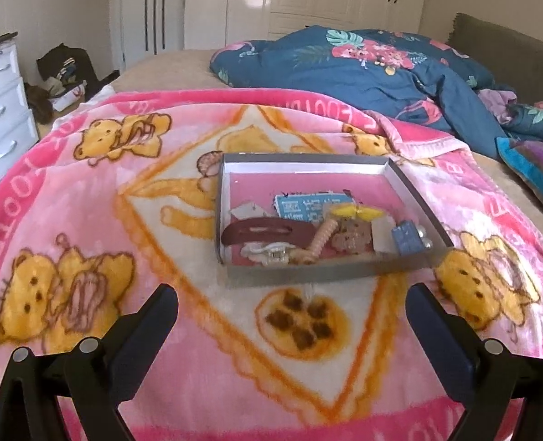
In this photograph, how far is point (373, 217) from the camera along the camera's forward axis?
341 millimetres

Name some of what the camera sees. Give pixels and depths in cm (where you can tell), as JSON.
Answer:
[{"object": "pink bear blanket", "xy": [63, 212], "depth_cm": 34.9}, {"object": "shallow grey tray", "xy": [323, 272], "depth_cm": 30.3}, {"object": "spiral hair tie", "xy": [320, 241]}, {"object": "maroon hair clip", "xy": [263, 233], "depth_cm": 31.5}]

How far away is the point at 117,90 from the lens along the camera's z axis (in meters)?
0.826

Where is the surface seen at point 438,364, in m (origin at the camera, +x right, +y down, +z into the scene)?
(0.054, 0.049, 0.072)

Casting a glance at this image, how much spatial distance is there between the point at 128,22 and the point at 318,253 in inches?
136.43

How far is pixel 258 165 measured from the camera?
0.461 m

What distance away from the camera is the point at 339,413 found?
0.663ft

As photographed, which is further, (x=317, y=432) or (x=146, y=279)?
(x=146, y=279)

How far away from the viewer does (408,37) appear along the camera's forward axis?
37.84 inches

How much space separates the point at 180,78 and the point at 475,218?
105.5 cm

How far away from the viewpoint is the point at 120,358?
65 millimetres

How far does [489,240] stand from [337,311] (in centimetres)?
32.1

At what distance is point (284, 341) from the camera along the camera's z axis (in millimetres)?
258

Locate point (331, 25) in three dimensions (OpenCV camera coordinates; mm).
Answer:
(551, -1880, 2186)

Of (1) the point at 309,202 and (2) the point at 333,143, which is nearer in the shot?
(1) the point at 309,202

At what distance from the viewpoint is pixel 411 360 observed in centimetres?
24.0

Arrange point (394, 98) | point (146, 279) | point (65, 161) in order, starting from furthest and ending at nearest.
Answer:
point (394, 98), point (65, 161), point (146, 279)

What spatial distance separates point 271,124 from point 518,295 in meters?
0.584
